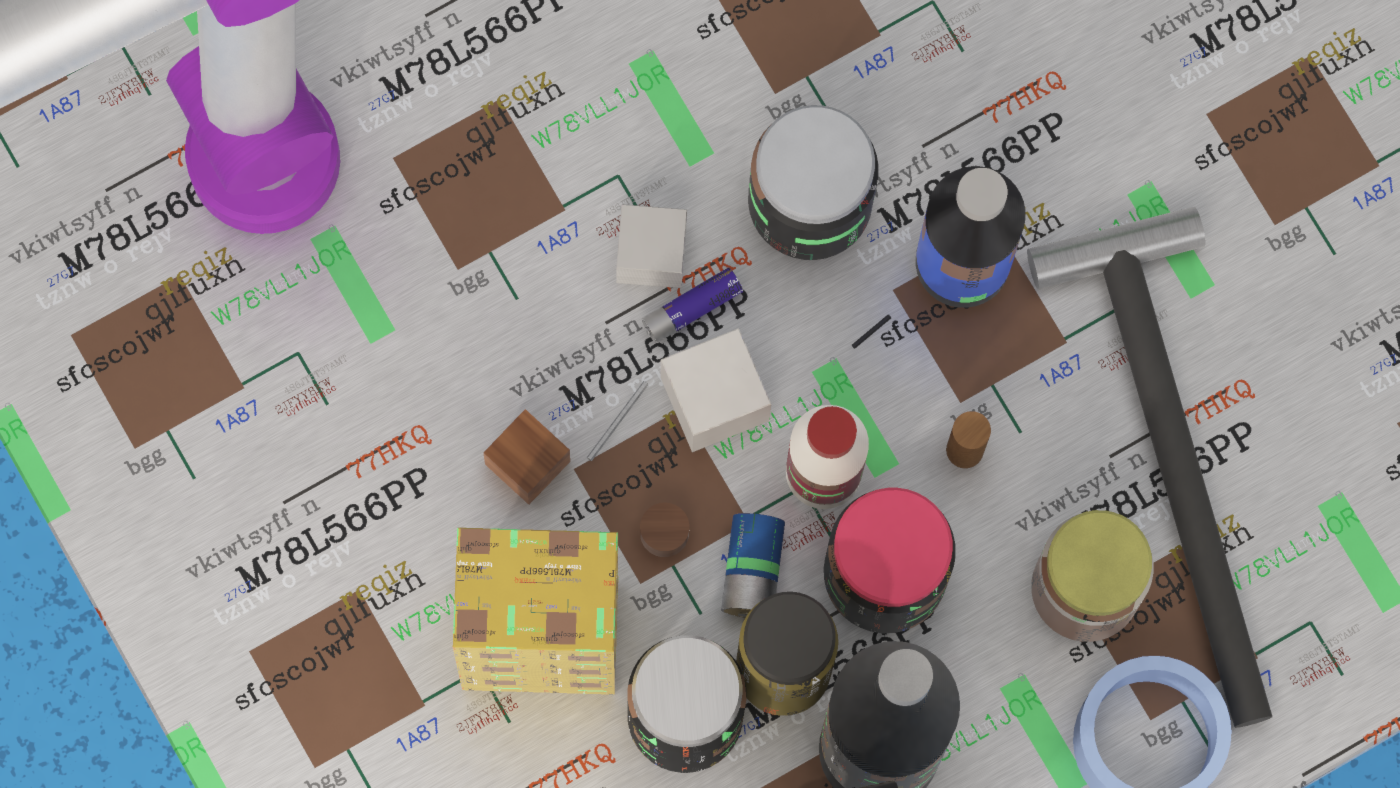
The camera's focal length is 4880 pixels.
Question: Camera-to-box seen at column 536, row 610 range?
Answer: 2.89 m

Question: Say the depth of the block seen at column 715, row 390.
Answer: 3.04 m

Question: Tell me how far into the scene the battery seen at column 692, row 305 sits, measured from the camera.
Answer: 3.09 m

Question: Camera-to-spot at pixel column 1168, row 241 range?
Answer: 3.09 m

